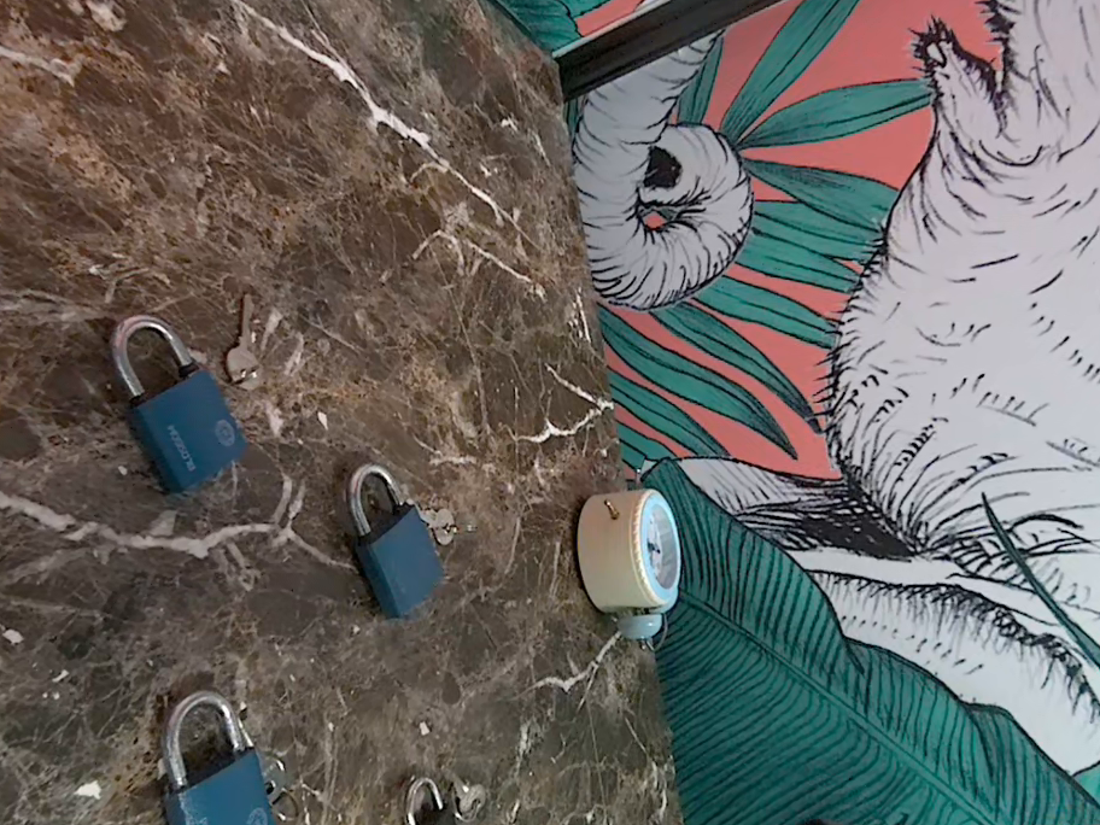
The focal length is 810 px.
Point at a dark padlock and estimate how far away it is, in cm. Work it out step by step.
Pixel: (399, 562)
Endpoints: (356, 470), (422, 603)
Size in the image = sqrt((422 - 356)^2 + (603 - 470)^2) = 148 px
Real size ≈ 7.2 cm
Distance from the camera = focal length * real size / size in the image = 810 * 7.2 / 148 = 39.4 cm
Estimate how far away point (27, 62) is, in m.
0.297
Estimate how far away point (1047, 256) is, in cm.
62.3
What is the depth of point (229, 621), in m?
0.332
